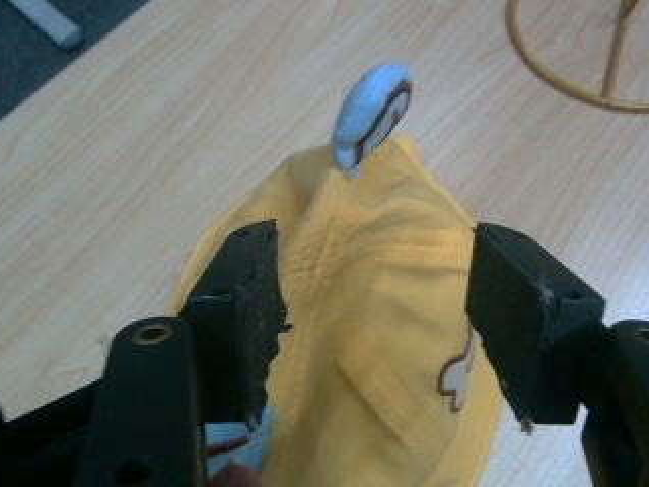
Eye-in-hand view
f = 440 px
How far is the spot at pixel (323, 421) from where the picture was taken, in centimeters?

Roughly 15.3 centimeters

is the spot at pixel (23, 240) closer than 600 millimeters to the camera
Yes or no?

Yes

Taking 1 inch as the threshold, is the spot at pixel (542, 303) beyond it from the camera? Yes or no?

Yes

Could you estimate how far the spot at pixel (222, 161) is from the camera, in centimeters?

Roughly 30.1 centimeters

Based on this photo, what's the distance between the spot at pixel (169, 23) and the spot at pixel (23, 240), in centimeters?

Roughly 19.8 centimeters

